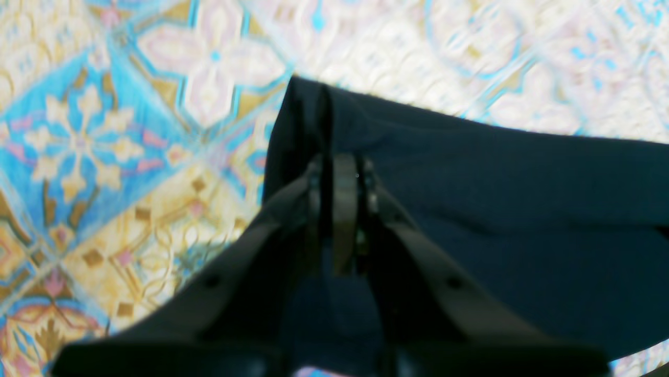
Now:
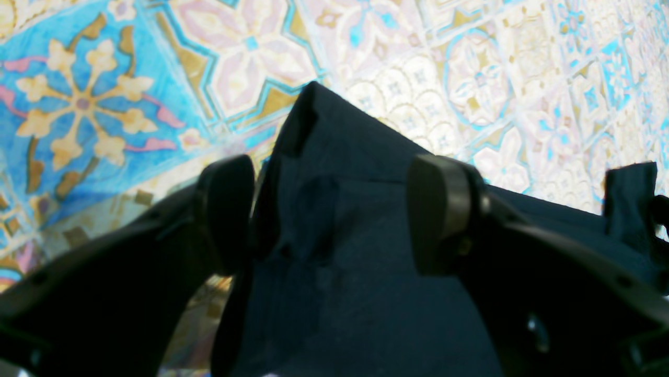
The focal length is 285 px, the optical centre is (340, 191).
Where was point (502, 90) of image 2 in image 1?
[508, 29]
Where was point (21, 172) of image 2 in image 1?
[38, 209]
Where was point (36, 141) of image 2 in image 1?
[48, 181]
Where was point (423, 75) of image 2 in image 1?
[401, 38]
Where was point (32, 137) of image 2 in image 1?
[44, 179]
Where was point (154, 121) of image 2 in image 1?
[141, 145]
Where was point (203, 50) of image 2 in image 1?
[172, 75]
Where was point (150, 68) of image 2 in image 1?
[130, 102]
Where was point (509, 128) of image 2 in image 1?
[529, 67]
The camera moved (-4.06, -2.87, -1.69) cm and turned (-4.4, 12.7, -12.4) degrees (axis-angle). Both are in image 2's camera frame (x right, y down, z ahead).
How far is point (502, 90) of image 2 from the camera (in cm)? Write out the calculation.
Same point in image 1: (508, 29)
Lens distortion: small
With the camera's turn undone = (508, 29) rotated by (4.4, -12.7, 12.4) degrees = (466, 50)
Disparity in y = 50 - 90 = -40 px
Pixels from centre = 50 - 191 = -141 px
Depth = (focal length × move down - pixels from centre × move ahead) / disparity = (285 × (-2.87) - (-141) × (-1.69)) / (-40) = (-817.95 - 238.29) / (-40) = -1056.24 / (-40) = 26.4 cm
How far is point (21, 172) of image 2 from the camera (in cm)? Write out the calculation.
Same point in image 1: (38, 209)
Lens distortion: too large to triangulate
Depth by eye ≈ 12.8 cm
